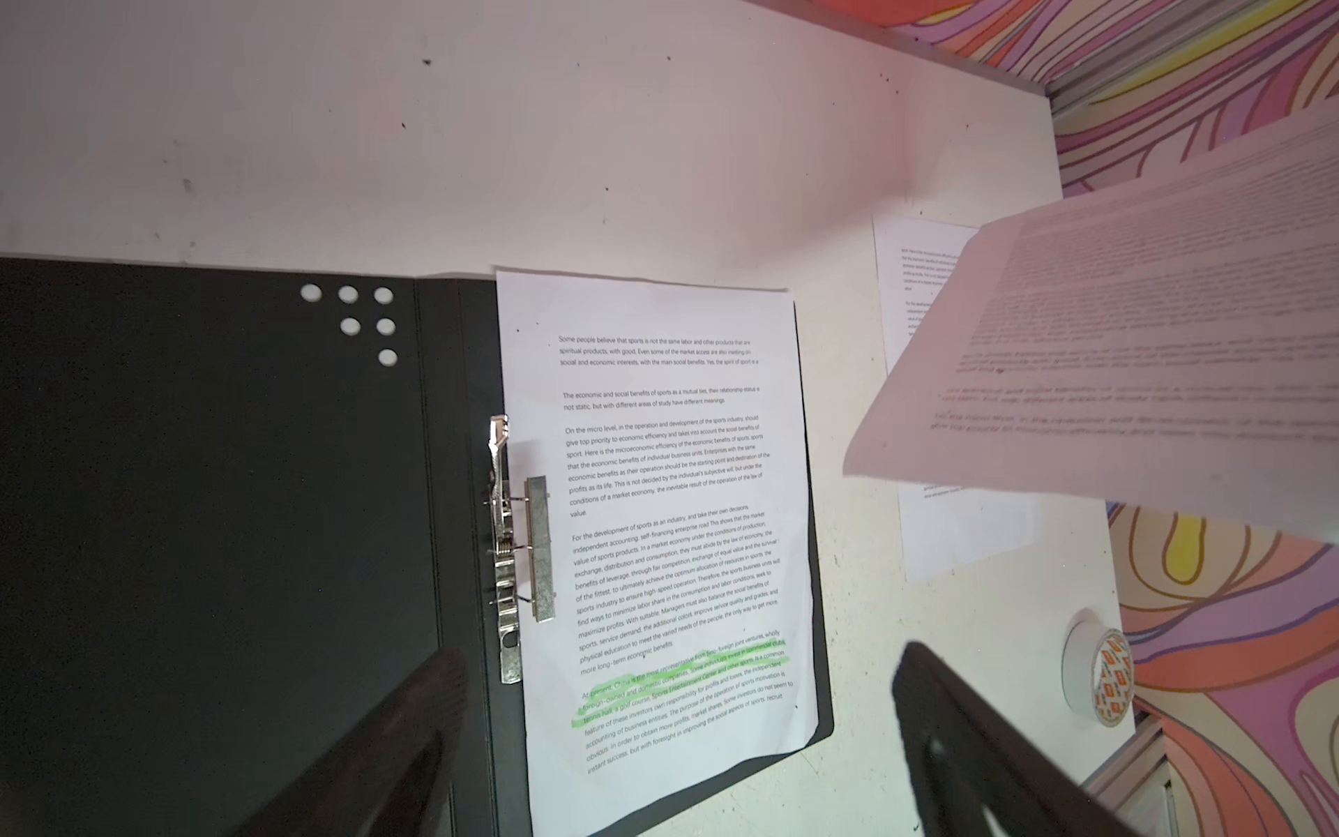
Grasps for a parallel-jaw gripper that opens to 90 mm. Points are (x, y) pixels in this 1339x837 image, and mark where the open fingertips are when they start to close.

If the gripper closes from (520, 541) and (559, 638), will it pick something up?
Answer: No

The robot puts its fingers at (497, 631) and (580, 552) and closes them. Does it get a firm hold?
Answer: Yes

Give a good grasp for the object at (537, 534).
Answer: [[523, 459], [535, 628]]

